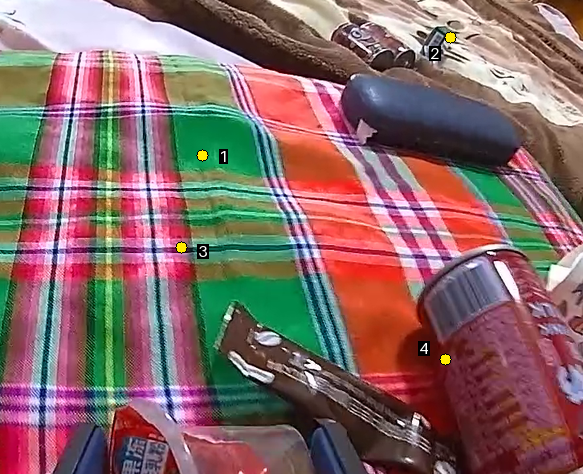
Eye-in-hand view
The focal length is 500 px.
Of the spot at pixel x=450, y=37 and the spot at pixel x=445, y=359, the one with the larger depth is the spot at pixel x=450, y=37.
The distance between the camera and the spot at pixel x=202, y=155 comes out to 228 mm.
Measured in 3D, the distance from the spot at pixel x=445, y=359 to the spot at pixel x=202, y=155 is 141 mm.
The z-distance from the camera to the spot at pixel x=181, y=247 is 180 mm.
